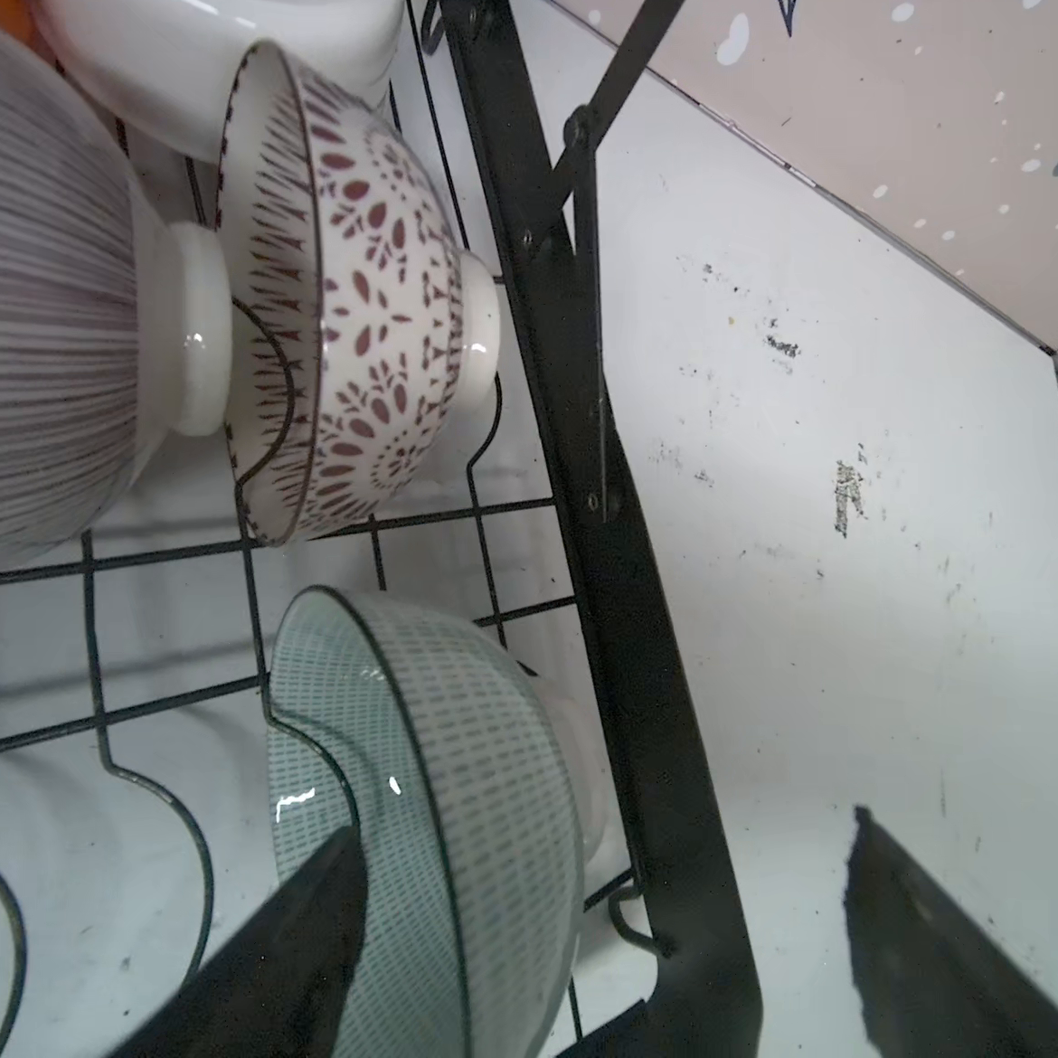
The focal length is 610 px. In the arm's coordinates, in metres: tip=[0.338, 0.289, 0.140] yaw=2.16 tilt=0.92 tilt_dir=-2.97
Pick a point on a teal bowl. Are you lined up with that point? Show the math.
Teal bowl: at (462, 800)
Spot straight below the gripper: (545, 837)
Offset right in the picture ≈ -0.019 m
Offset up in the picture ≈ 0.006 m
Picture right, in the arm's axes = (cos(yaw), sin(yaw)) = (cos(2.16), sin(2.16)) = (-0.556, 0.831)
Picture up, in the arm's axes = (-sin(yaw), cos(yaw)) = (-0.831, -0.556)
Move = offset right × picture right + offset up × picture up = -0.019 × (-0.556, 0.831) + 0.006 × (-0.831, -0.556) = (0.006, -0.019) m
New position = tip + move = (0.338, 0.289) + (0.006, -0.019) = (0.344, 0.270) m
Length of the move = √(0.006² + (-0.019)²) = 0.01992 m
Lined up (within 0.02 m)? 0.01992 < 0.02, so yes
